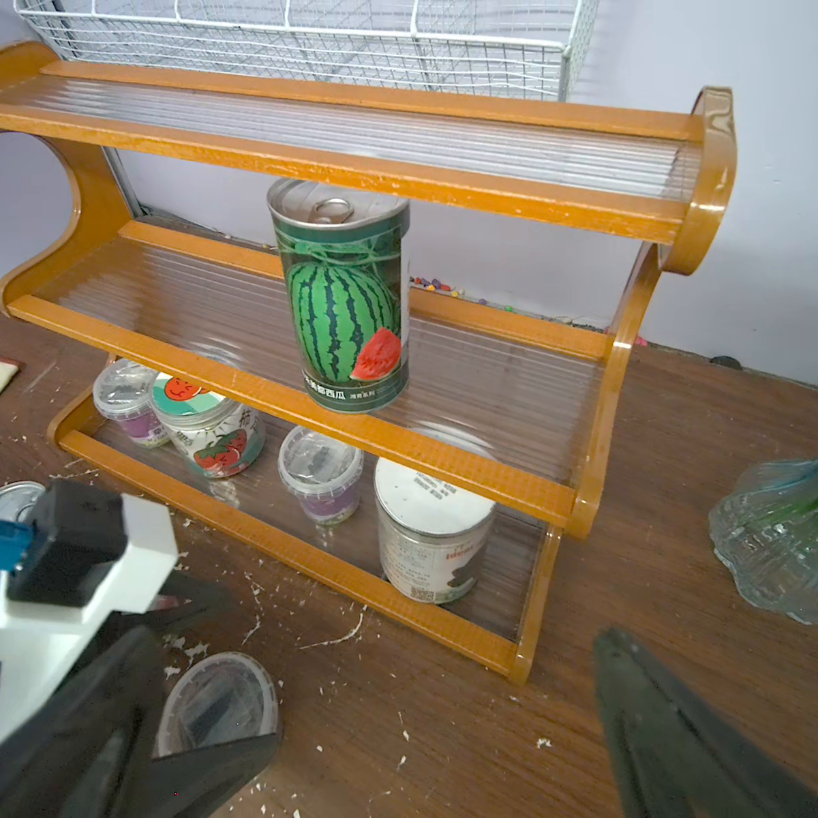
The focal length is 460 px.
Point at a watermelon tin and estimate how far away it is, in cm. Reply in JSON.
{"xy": [339, 228], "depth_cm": 21.3}
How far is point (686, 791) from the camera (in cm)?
6.9
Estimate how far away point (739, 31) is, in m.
0.365
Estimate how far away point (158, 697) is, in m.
0.098
